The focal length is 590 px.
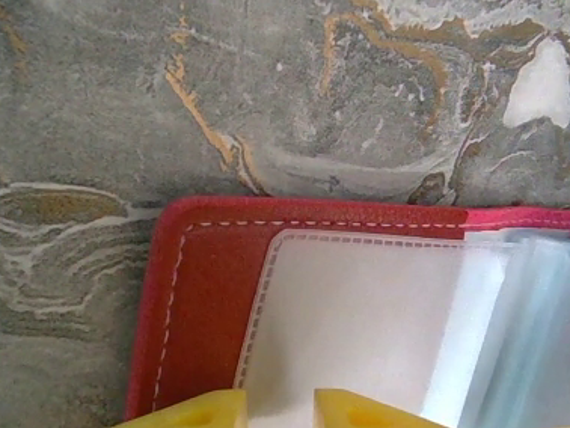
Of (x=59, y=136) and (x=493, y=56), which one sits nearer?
(x=59, y=136)

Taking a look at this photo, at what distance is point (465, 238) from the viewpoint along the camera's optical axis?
0.111 meters

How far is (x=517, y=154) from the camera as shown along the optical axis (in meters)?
0.120

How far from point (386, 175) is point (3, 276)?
2.46 inches

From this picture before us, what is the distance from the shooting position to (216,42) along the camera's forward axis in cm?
7.9

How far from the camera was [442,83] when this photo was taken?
10.3 centimetres

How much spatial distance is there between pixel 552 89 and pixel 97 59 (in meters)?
0.091

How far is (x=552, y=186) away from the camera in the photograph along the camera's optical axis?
0.130 meters

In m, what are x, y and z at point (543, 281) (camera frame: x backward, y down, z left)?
(-0.128, 0.014, -0.055)

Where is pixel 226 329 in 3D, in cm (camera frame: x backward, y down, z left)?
(-8.9, 1.7, 0.9)

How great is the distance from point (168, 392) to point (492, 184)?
0.244 ft

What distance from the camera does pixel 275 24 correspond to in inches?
3.25

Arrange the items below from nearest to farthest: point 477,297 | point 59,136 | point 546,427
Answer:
point 59,136 < point 477,297 < point 546,427

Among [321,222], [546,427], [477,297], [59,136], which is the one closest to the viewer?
[59,136]

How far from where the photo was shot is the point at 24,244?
7.4 cm

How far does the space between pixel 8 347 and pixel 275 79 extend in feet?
0.170

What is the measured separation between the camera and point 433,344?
11.5 cm

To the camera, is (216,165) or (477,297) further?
(477,297)

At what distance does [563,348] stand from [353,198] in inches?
2.90

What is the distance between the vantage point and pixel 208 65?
7.9cm

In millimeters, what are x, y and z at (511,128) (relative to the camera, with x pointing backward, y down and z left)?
(-117, -17, -45)

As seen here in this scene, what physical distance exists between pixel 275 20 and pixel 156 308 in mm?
44

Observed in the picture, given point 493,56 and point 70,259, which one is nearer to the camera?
point 70,259
